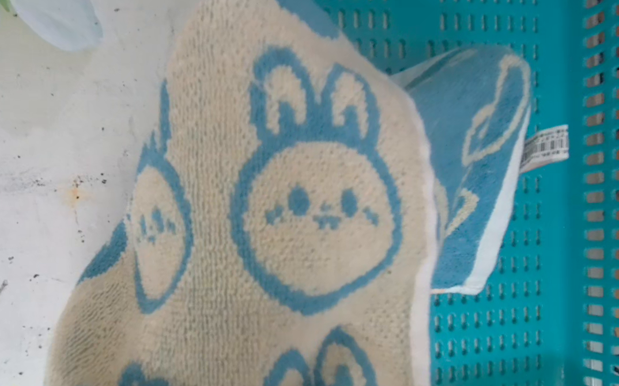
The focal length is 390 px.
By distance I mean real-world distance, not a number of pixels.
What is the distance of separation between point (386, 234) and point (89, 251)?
156 mm

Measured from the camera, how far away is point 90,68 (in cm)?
19.6

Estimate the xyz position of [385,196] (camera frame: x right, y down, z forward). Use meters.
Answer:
(0.019, 0.002, 0.112)

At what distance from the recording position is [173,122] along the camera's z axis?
0.105 metres

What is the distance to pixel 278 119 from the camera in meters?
0.106

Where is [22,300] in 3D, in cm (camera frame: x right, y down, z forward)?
(-14.7, 5.0, 17.1)

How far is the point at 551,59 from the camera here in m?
0.284

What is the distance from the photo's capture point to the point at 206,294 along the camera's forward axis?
0.306 feet

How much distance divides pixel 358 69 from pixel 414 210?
0.042 meters

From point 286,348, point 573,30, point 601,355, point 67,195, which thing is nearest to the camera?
point 286,348

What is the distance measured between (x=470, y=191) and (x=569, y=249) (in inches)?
4.61

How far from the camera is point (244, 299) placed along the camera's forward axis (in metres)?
0.093

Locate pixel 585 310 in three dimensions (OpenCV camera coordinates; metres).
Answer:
(0.166, 0.070, 0.265)

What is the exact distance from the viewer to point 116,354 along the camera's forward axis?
0.316 feet

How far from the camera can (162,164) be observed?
0.105 m

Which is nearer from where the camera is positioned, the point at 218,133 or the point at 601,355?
the point at 218,133

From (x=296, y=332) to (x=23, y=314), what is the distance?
6.44 inches

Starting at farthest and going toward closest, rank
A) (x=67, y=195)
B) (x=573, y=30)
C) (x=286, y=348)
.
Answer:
(x=573, y=30) → (x=67, y=195) → (x=286, y=348)

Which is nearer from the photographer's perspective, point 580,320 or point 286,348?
point 286,348

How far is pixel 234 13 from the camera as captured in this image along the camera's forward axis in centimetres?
10.9

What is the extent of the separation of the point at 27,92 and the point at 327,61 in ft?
0.530

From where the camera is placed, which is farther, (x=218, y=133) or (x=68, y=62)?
(x=68, y=62)

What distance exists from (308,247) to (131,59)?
6.31 inches
